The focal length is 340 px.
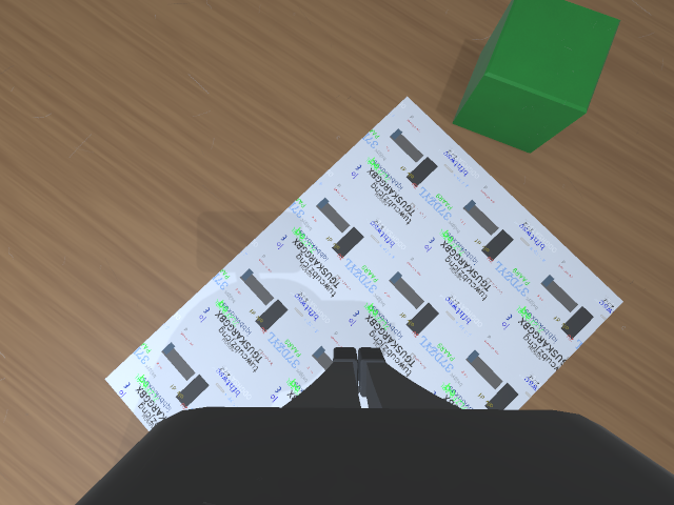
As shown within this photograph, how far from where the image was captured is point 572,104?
0.187 metres

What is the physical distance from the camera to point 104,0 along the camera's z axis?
266mm

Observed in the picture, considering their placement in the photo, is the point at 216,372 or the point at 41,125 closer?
the point at 216,372

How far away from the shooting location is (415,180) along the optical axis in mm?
245

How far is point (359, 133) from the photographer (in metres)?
0.250

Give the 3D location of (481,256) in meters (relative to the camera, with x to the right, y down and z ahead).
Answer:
(0.102, 0.003, 0.239)

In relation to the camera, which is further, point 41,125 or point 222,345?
point 41,125

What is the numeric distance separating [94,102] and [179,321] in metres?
0.180

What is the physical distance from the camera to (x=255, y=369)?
23.4 centimetres

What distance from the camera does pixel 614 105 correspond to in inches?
9.76

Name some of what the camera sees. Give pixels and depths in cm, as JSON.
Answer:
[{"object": "cube", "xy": [536, 72], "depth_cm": 18.9}]

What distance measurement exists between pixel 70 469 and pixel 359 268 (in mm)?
241

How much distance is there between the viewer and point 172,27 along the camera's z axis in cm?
26.2

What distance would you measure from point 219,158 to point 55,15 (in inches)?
7.03

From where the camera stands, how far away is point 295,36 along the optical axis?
259mm

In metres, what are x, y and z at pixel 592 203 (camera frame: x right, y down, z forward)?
(0.182, -0.035, 0.241)

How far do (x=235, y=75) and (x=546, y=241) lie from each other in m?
0.259
